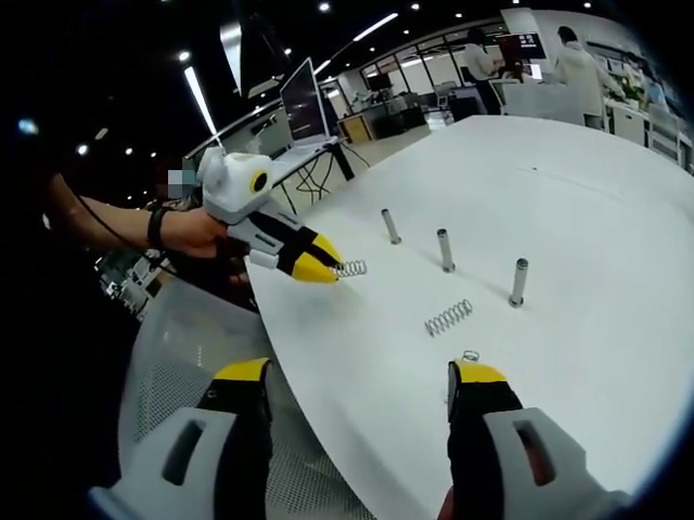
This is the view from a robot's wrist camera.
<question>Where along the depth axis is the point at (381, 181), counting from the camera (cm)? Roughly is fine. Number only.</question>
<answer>58</answer>
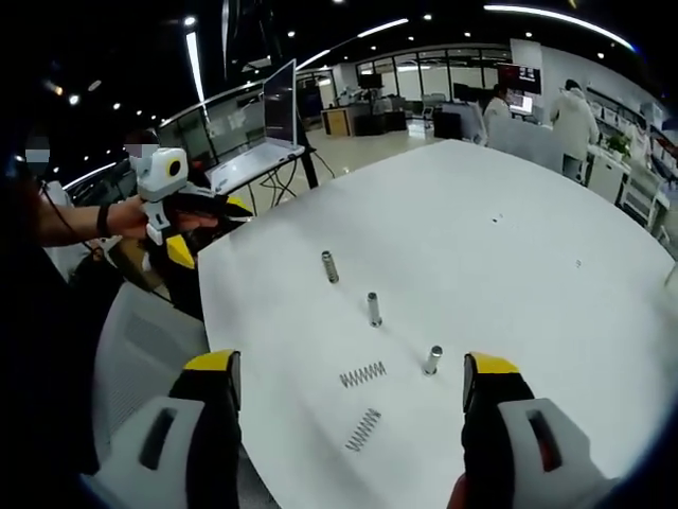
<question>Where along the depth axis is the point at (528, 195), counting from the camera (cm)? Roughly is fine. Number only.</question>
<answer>46</answer>
